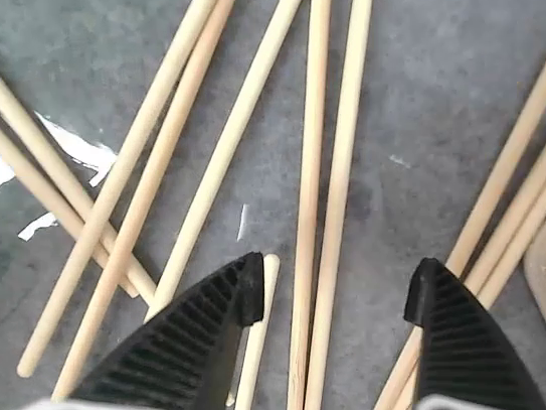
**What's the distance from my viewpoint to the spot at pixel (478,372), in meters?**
0.085 m

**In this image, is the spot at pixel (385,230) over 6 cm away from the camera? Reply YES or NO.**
YES

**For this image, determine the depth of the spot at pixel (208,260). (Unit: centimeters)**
15.7 cm

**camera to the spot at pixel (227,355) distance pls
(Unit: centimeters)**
10.3 cm

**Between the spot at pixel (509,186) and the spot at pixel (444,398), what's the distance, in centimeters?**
9.3 cm

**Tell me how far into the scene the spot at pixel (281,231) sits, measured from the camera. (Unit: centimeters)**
15.4 cm

